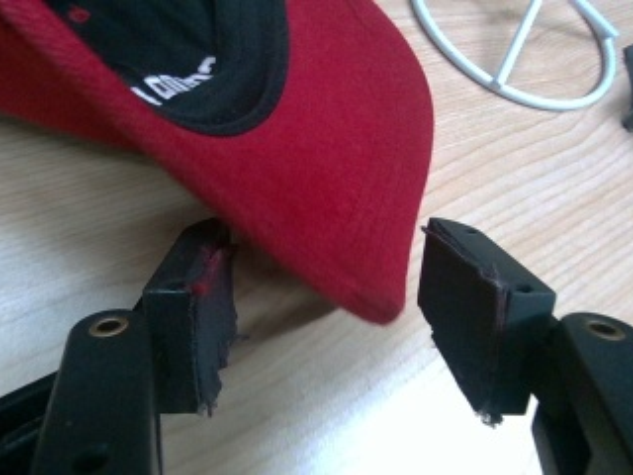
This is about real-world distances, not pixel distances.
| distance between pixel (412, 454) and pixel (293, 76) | 15.3 cm |
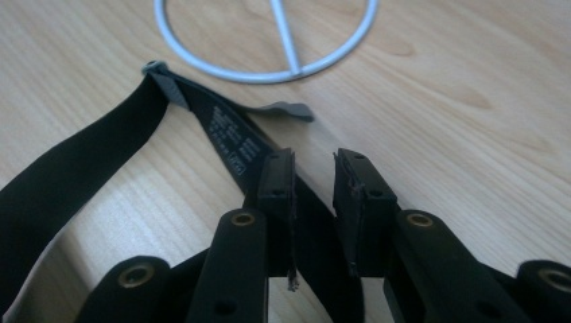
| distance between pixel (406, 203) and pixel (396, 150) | 2.8 cm |
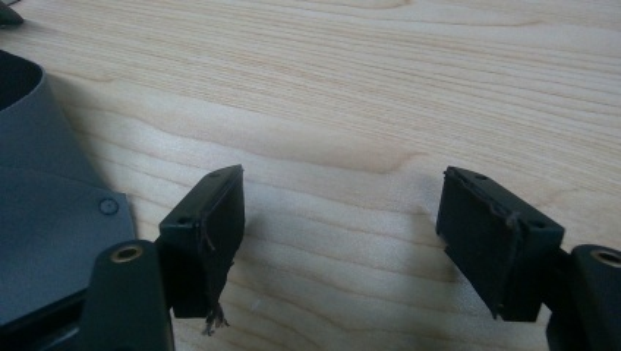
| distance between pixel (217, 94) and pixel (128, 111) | 3.8 cm |
